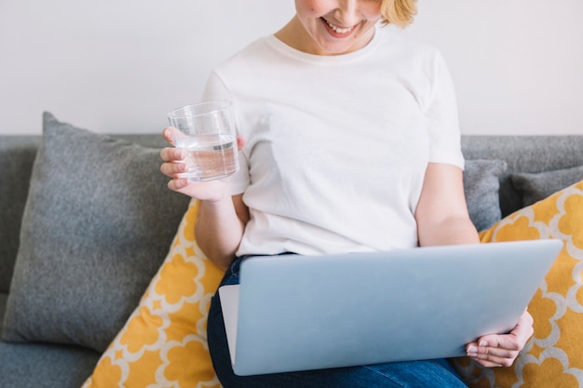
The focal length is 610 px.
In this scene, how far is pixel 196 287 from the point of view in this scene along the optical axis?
4.52 ft

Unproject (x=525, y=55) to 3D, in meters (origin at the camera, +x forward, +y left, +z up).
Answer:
(1.61, -0.62, 0.37)

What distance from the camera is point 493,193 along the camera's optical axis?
1.41 meters

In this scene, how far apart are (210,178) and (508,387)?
660 mm

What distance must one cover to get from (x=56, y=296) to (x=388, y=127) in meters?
0.95

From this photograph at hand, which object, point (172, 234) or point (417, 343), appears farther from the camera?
point (172, 234)

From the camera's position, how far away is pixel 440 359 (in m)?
1.12

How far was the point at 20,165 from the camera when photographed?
181 centimetres

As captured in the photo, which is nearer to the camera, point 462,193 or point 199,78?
point 462,193

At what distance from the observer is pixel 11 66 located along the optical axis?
6.32ft

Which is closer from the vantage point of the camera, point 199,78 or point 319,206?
point 319,206

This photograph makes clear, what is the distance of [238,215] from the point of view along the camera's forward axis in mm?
1307

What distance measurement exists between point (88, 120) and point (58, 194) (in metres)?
0.40

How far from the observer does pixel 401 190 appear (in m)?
1.23

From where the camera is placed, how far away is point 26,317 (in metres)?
1.58

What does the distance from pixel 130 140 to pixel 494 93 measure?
1.04 meters

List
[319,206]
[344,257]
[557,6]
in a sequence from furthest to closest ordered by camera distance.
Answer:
[557,6] > [319,206] > [344,257]

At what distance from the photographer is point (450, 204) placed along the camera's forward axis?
1251 mm

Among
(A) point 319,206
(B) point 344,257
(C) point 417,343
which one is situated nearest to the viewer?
(B) point 344,257

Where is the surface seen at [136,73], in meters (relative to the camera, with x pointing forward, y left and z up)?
(1.83, 0.46, 0.36)

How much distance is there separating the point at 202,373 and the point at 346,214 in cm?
47

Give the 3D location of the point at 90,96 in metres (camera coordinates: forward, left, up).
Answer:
(1.88, 0.62, 0.30)

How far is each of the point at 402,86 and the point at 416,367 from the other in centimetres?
57
